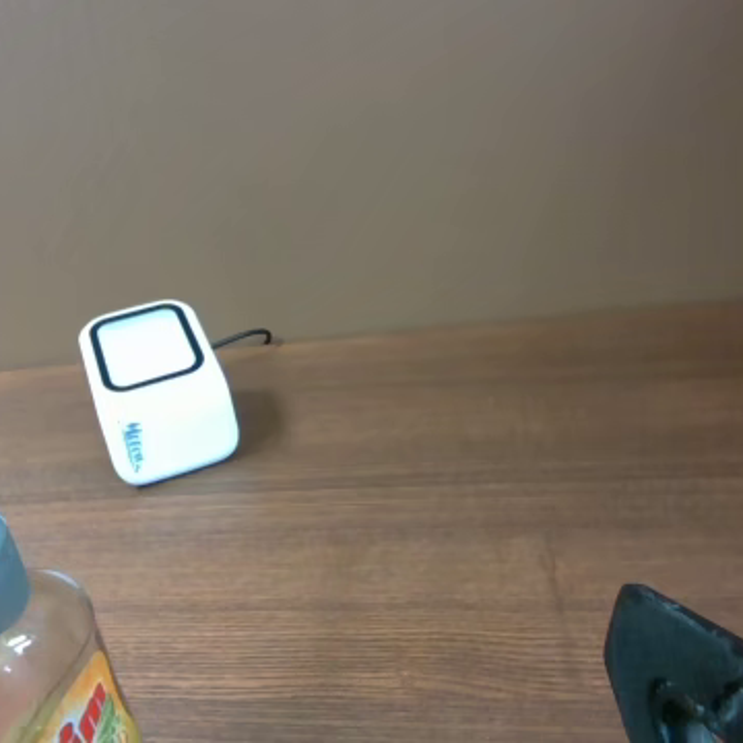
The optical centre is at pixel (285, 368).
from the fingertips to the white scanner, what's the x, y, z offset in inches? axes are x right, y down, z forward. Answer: (-3.3, -0.8, 14.1)
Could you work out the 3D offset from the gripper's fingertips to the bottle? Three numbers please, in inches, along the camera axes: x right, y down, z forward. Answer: (-2.5, 1.9, 2.9)
